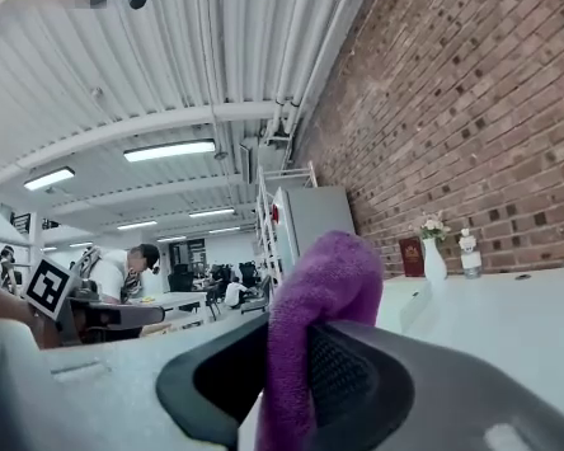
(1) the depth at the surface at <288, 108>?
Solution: 1.927 metres
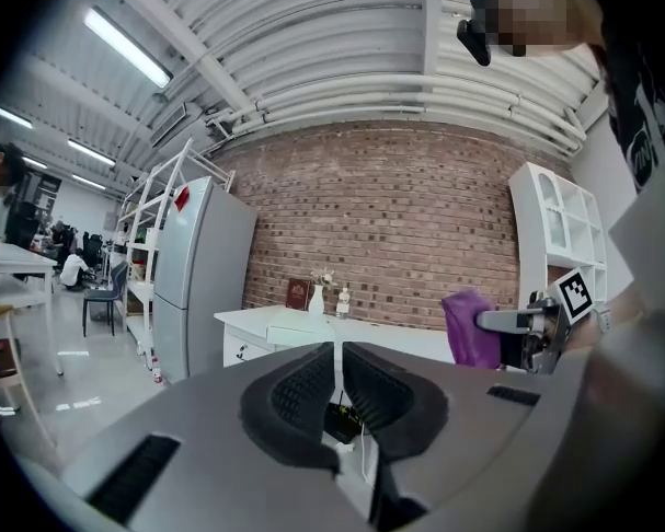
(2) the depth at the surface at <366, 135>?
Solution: 1.275 metres
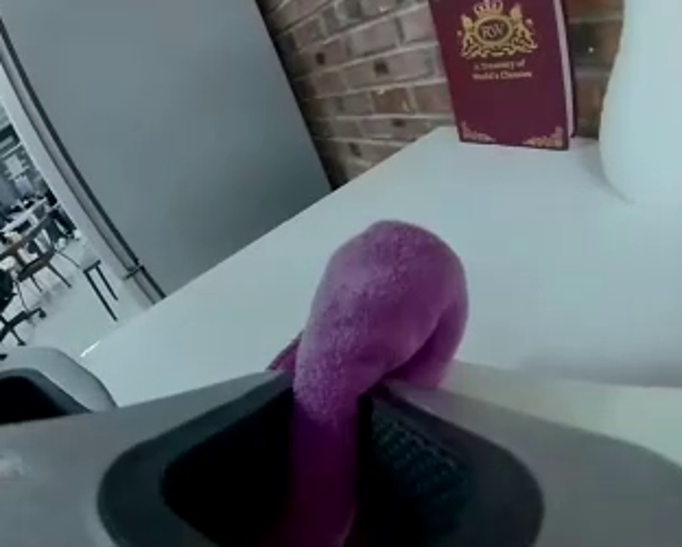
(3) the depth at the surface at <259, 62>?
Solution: 0.613 metres
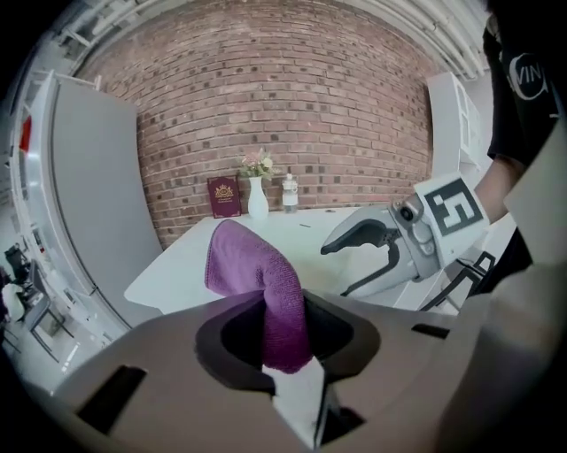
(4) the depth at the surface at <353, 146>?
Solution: 0.692 metres
